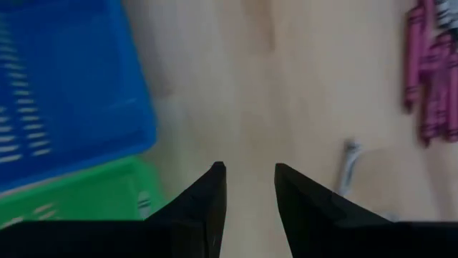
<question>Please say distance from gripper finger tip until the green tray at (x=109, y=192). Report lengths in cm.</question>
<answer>15.4 centimetres</answer>
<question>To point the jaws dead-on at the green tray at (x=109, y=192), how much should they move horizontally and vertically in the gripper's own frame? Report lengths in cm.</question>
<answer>11.8 centimetres to the left / 6.7 centimetres down</answer>
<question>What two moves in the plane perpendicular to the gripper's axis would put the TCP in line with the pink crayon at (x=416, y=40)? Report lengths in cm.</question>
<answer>15.1 centimetres to the right / 5.8 centimetres up</answer>
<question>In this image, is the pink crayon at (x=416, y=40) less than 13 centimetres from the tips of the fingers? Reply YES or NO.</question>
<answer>NO</answer>
